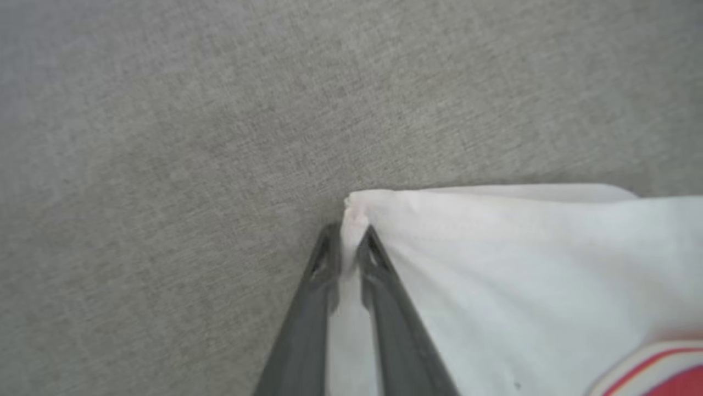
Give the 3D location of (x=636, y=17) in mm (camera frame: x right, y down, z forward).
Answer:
(109, -66, 94)

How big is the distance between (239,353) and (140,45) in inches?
4.70

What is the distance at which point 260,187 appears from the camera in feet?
0.32

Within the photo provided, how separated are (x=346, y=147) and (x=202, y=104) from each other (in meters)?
0.05

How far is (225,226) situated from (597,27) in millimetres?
155

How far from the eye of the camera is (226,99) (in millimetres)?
95

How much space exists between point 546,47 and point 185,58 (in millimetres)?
129

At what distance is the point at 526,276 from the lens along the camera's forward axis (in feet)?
0.33

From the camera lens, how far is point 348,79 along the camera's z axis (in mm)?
95

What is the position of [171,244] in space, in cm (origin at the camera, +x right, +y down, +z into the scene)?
(-6.7, 2.0, 9.9)

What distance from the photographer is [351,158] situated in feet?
0.32

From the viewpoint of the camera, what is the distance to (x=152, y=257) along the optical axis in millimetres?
99

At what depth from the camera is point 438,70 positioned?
95mm

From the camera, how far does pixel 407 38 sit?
0.09 metres

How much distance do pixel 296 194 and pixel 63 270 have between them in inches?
3.83

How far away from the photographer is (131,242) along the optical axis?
0.10 meters

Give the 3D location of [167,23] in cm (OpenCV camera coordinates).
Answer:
(-6.5, -5.9, 9.3)

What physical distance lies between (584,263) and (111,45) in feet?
0.63
